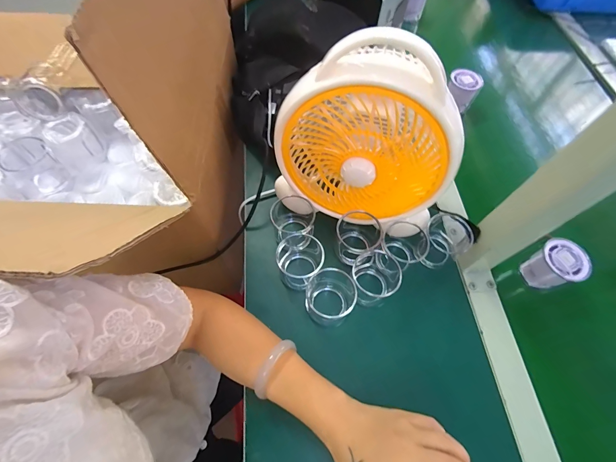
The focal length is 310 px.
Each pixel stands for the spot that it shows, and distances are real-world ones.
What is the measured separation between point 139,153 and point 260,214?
0.596ft

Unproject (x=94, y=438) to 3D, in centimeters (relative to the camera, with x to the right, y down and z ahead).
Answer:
(-14.7, 14.2, 21.3)

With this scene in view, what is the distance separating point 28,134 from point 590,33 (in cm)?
119.0

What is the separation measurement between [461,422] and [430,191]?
0.916 feet

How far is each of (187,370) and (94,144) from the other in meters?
0.375

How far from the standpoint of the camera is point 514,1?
33.37 inches

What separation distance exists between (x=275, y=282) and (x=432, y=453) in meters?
0.262

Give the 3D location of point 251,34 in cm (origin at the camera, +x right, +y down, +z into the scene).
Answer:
(-11.6, -40.4, 63.7)

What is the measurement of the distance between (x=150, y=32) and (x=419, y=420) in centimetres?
43.3

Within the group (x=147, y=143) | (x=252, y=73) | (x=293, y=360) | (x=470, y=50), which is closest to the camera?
(x=147, y=143)

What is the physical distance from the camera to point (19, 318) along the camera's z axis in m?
0.178

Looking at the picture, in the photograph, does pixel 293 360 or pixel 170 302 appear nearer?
pixel 170 302

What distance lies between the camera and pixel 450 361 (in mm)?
400

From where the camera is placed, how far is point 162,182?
398mm

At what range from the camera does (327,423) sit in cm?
30.4

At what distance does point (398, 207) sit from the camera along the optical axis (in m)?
0.397

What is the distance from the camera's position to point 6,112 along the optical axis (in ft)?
1.434

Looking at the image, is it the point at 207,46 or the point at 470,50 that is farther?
the point at 470,50

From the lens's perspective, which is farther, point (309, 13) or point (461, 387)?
point (309, 13)

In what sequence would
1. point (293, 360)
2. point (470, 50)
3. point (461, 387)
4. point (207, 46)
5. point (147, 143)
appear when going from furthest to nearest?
point (470, 50)
point (207, 46)
point (461, 387)
point (293, 360)
point (147, 143)

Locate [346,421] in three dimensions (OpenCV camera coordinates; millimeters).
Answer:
(37, 185, 300)

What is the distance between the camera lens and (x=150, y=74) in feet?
0.946

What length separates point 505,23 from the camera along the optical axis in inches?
35.80
